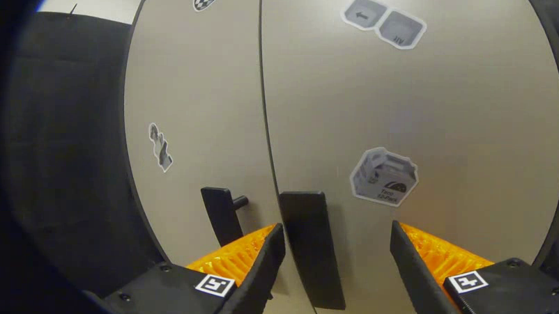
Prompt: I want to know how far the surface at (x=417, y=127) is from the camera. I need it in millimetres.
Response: Roughly 125 mm.

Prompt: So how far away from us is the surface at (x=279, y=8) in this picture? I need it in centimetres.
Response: Roughly 15.3 cm.

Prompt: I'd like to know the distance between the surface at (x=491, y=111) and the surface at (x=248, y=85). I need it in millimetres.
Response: Roughly 190 mm.

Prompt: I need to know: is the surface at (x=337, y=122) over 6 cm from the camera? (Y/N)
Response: Y.

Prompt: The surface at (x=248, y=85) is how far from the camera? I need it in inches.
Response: Roughly 7.0 in.

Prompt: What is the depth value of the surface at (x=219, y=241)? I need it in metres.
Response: Roughly 0.186 m.

